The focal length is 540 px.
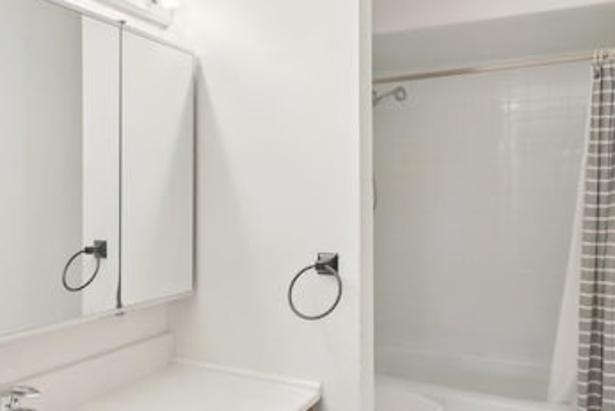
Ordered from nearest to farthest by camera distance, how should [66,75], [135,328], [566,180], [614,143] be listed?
[66,75] → [135,328] → [614,143] → [566,180]

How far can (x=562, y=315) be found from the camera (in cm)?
275

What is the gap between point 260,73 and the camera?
176 cm

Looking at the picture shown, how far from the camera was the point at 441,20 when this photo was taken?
8.71 ft

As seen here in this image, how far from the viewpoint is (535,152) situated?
3229 millimetres

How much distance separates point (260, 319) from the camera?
176 cm

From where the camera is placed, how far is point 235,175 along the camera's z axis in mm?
1807

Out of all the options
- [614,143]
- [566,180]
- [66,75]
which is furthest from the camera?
[566,180]

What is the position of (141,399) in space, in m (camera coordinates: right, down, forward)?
(-0.49, 0.57, 1.59)

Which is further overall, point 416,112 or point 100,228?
point 416,112

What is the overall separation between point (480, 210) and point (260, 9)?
215 cm

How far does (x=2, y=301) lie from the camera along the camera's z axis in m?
1.34

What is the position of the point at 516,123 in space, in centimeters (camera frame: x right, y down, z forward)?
(126, -49, 327)

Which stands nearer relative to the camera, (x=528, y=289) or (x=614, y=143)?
(x=614, y=143)

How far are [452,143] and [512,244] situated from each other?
73 cm

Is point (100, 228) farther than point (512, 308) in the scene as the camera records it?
No

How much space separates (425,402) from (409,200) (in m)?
1.51

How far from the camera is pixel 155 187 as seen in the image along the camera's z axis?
5.75 ft

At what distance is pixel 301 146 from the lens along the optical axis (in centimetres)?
169

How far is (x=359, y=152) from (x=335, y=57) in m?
0.30

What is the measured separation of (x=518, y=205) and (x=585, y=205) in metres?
0.74

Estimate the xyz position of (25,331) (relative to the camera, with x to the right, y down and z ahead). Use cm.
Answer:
(-72, 32, 138)

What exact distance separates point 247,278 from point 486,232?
2052 millimetres
